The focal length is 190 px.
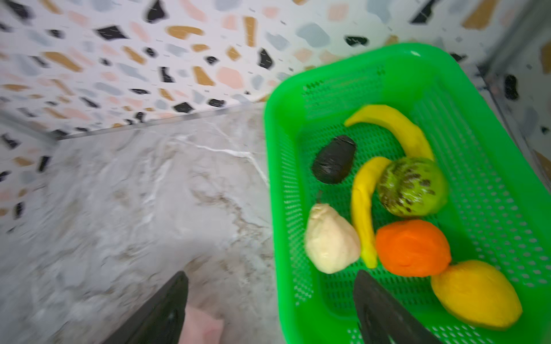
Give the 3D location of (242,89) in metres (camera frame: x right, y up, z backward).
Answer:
(-0.068, 0.178, -0.452)

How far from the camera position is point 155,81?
1.461 ft

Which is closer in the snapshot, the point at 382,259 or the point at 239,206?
the point at 382,259

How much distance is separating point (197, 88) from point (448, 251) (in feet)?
1.69

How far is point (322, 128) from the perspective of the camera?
37.3 cm

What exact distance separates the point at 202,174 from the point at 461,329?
439 millimetres

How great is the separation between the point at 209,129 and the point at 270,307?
1.196 feet

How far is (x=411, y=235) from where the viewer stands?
0.21 metres

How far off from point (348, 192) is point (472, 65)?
33.3 centimetres

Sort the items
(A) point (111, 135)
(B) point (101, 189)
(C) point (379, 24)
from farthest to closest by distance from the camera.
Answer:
(A) point (111, 135)
(B) point (101, 189)
(C) point (379, 24)

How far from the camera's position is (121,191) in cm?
47.0

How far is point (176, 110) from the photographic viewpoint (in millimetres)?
527

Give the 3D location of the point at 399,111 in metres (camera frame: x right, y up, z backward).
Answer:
(0.223, 0.096, -0.334)

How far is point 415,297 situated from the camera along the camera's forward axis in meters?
0.25

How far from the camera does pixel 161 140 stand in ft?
1.63

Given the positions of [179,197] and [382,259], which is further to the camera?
[179,197]

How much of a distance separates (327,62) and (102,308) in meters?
0.62

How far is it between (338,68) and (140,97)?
478mm

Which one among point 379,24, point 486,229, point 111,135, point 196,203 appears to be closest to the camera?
point 486,229

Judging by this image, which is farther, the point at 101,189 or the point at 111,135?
the point at 111,135

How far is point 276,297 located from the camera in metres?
0.29

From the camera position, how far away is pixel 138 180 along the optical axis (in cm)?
46.8

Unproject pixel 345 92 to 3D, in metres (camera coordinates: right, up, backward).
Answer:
(0.128, 0.126, -0.330)
